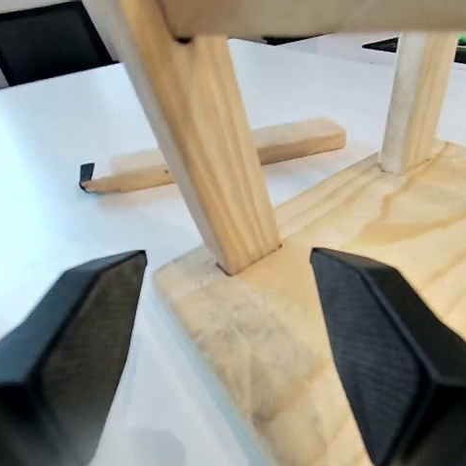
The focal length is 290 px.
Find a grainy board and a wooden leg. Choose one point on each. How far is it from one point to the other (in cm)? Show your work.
Grainy board: at (446, 221), depth ≈ 17.2 cm
Wooden leg: at (424, 53), depth ≈ 17.5 cm
Difference across the image ≈ 10.2 cm
Depth difference = 17.5 - 17.2 = 0.3 cm
Straight-line distance = sqrt(difference across the image^2 + depth difference^2) = sqrt(10.2^2 + 0.3^2) = 10.2 cm
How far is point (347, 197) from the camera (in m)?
0.202
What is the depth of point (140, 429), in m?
0.117
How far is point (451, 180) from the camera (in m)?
0.203
